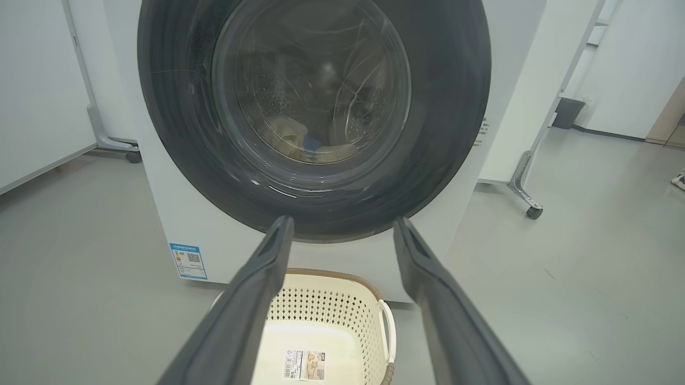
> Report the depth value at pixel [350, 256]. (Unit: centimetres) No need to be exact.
Approximately 55 centimetres.
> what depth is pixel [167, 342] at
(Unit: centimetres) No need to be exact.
Approximately 52 centimetres.
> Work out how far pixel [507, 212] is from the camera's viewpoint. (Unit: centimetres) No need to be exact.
Approximately 111 centimetres.
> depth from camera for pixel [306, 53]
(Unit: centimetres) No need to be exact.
Approximately 41 centimetres.
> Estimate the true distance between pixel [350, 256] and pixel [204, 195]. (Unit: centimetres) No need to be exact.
Approximately 31 centimetres.
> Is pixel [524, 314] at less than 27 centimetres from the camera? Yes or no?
No.
